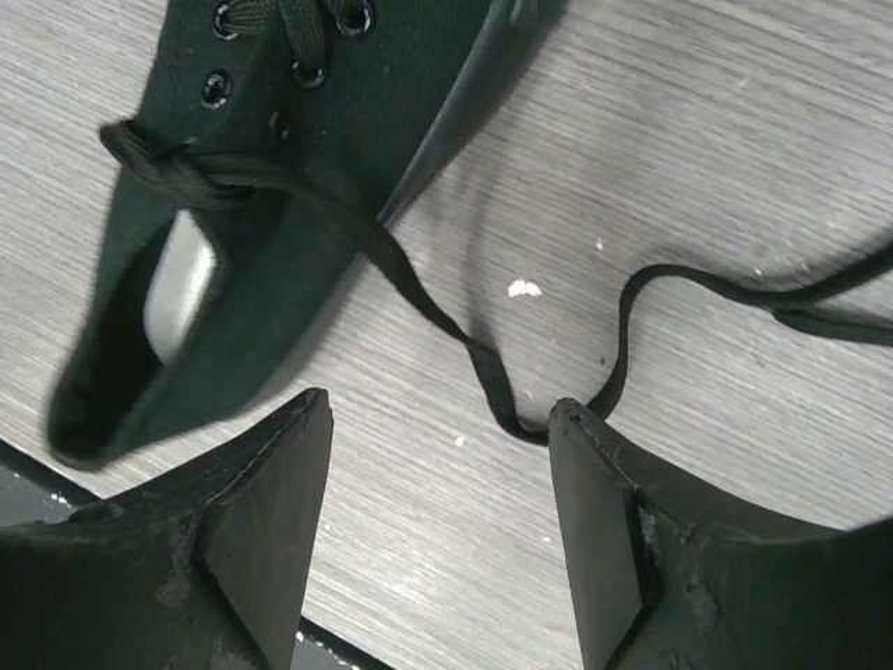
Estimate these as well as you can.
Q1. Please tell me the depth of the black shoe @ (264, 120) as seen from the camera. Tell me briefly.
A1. Relative to the camera, the black shoe @ (264, 120) sits at a depth of 6.0 inches.

